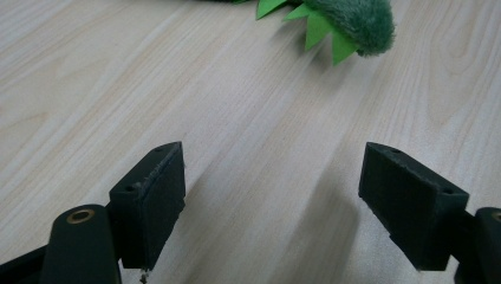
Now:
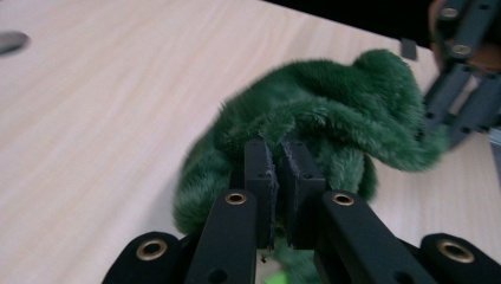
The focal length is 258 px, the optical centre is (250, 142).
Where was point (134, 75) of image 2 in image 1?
out of view
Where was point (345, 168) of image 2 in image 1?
moved
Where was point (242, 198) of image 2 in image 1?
on the gripper
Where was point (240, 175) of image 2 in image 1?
on the gripper
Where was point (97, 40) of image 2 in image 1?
out of view
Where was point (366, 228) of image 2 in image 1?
on the gripper
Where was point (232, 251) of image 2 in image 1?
on the gripper
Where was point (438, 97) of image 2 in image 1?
moved
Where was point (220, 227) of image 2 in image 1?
on the gripper
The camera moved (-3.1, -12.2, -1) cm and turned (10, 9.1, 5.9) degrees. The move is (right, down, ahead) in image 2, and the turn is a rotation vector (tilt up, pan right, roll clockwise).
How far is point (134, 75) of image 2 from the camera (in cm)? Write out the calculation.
Match in image 1: out of view, so can't triangulate
Depth by eye ≈ 26.9 cm
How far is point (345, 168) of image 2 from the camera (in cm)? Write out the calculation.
Match in image 1: it moved, so can't triangulate
Depth by eye ≈ 9.6 cm
